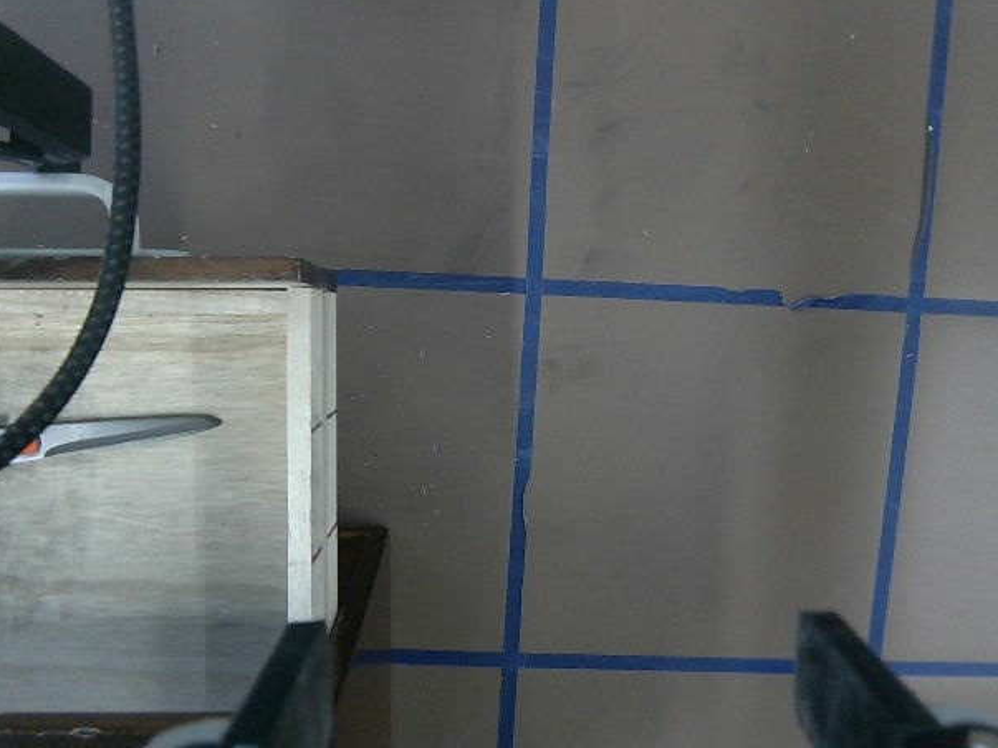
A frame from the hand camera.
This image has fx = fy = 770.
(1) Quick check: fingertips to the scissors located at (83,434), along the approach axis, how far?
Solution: ~18 cm
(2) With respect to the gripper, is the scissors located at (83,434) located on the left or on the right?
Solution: left
